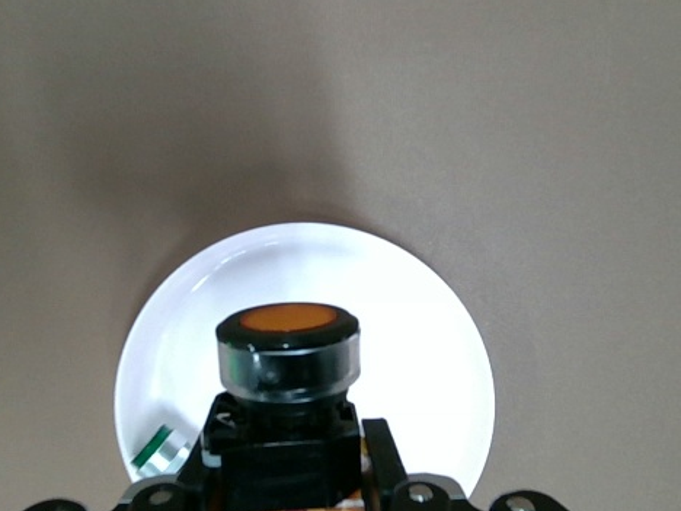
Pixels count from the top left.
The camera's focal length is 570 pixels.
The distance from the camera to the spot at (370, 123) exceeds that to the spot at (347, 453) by 14.4 centimeters.
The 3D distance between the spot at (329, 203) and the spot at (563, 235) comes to 11.9 centimeters.
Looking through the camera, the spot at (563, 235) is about 28.5 centimeters away.
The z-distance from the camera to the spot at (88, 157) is 27.7 centimeters.
